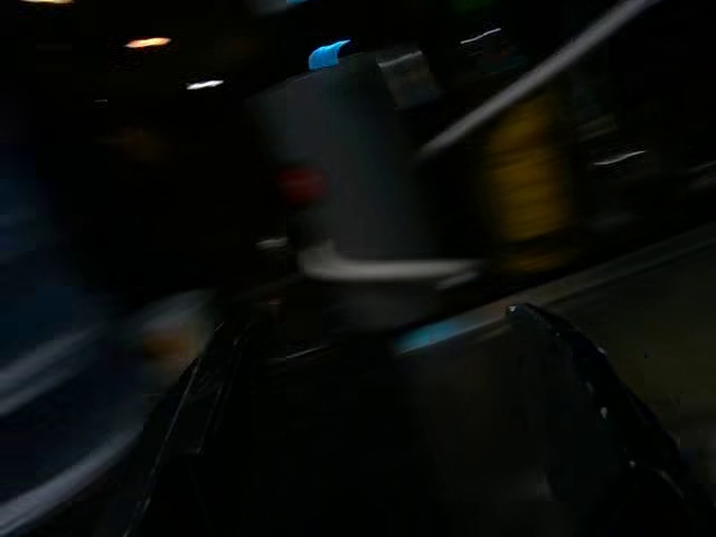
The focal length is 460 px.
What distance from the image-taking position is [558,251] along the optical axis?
43.8 centimetres

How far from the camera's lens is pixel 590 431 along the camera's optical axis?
7.3 cm

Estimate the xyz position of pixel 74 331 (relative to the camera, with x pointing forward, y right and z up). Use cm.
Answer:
(37.8, -24.1, -5.7)

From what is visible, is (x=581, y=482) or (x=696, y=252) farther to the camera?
(x=696, y=252)

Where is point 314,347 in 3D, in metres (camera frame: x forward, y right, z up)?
(0.447, -0.046, -0.082)

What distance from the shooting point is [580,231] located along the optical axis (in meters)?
0.454

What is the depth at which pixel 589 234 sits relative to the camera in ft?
1.516

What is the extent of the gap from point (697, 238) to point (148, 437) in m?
0.499

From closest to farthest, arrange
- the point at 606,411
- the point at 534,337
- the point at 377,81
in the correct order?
the point at 606,411
the point at 534,337
the point at 377,81

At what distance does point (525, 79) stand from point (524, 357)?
0.316 meters

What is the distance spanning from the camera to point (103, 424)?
39.4cm

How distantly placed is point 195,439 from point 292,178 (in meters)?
0.356

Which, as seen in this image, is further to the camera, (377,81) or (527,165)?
(527,165)

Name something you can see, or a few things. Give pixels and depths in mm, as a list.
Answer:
- grey canister [348,168]: 378 mm

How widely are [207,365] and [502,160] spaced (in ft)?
1.329

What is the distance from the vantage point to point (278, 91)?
0.375m

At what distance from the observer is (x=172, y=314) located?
45.3cm

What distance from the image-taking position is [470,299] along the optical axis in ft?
1.459
